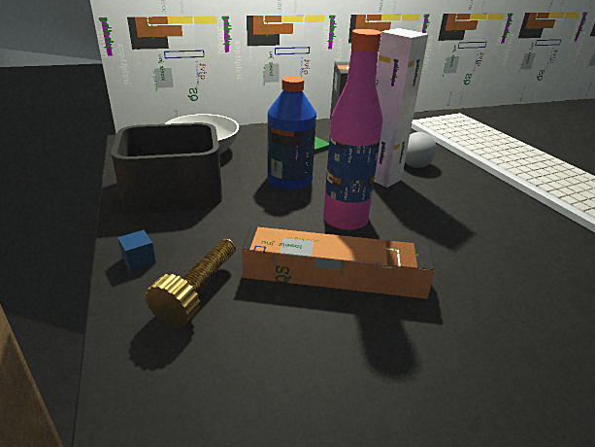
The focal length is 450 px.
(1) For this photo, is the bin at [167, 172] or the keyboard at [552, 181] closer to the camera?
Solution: The bin.
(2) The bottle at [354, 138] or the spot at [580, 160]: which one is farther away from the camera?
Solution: The spot at [580, 160].
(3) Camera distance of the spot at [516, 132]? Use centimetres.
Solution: 88.0 centimetres.
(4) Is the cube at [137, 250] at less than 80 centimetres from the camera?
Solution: Yes.
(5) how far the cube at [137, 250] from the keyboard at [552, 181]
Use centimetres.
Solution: 59.7 centimetres.
